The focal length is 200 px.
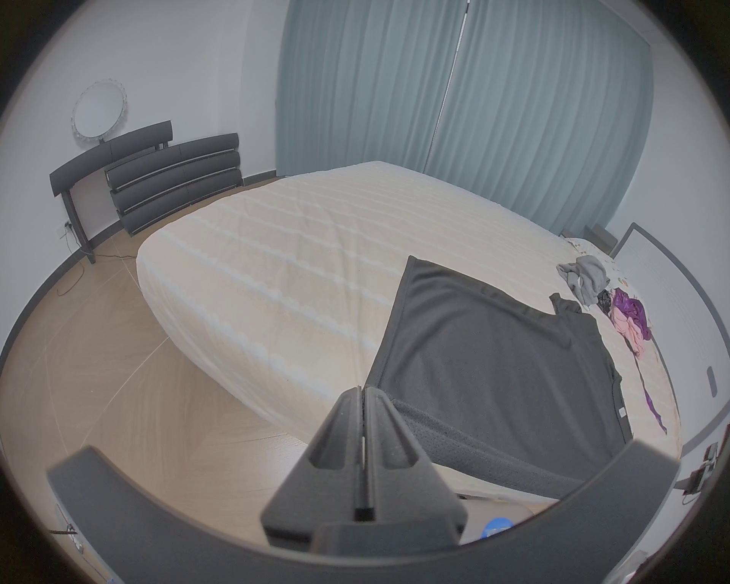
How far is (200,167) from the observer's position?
119.3 centimetres

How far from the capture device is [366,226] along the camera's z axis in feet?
1.46

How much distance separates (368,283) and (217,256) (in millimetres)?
268

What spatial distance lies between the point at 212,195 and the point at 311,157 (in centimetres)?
104.7

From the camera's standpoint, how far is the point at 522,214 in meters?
1.29

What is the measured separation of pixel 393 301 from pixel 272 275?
190 mm

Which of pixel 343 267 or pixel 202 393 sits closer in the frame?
pixel 343 267

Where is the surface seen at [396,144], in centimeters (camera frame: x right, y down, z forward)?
(27.0, -122.3, 138.6)

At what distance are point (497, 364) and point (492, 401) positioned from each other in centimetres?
6.1

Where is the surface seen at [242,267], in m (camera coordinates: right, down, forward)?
(-0.195, -0.041, 0.287)

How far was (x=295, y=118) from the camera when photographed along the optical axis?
1507 mm

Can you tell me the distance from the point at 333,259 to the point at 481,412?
310mm

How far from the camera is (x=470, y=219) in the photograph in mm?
648

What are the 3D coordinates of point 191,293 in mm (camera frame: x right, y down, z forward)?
(-261, 2, 241)

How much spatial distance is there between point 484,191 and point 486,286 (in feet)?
4.78

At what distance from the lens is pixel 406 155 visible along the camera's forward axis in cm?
141.2

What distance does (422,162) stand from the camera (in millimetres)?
1399

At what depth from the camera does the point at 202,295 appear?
24.2 cm

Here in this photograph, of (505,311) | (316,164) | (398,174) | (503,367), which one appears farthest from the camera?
(316,164)

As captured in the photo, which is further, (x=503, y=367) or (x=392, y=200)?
(x=392, y=200)

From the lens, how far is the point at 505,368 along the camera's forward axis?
0.23 meters

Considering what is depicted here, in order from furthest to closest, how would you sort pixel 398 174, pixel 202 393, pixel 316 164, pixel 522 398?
pixel 316 164, pixel 398 174, pixel 202 393, pixel 522 398

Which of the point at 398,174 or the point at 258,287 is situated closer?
the point at 258,287
